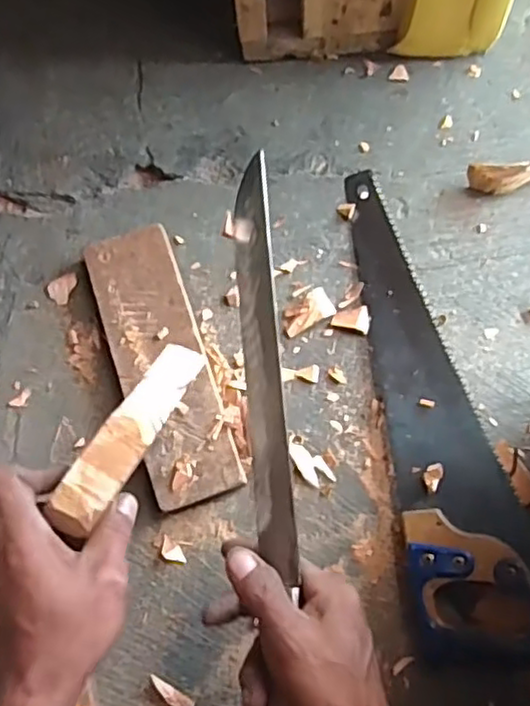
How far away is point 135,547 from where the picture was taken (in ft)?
2.022

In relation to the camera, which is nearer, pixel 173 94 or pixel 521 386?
pixel 521 386

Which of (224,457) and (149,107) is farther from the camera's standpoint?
(149,107)

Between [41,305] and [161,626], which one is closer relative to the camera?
[161,626]

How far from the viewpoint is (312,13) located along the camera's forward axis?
27.64 inches

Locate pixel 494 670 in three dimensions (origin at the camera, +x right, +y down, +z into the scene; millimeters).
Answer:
(197, 273, 555)

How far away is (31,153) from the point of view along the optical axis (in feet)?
2.467

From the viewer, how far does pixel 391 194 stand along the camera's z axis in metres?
0.702

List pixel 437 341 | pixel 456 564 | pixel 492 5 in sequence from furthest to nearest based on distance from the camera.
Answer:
pixel 492 5 → pixel 437 341 → pixel 456 564

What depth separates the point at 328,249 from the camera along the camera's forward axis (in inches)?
27.20

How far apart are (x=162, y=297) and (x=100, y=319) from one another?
0.210 ft

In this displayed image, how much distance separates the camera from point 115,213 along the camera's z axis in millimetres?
723

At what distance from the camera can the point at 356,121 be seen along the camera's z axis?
0.733 m

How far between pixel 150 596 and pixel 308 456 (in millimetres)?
188

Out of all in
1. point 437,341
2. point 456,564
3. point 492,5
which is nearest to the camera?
point 456,564

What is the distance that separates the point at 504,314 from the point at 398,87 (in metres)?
0.279

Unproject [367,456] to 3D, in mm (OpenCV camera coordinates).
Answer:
(97, 98, 627)

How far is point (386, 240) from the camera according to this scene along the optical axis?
2.219ft

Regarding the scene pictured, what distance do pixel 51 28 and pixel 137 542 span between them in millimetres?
583

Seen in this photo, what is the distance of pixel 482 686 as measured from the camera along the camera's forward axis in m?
0.555

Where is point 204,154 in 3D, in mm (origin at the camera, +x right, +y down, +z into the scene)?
(-63, -209, 734)

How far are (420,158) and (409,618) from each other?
0.462 meters

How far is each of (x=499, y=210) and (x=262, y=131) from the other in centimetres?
26.5
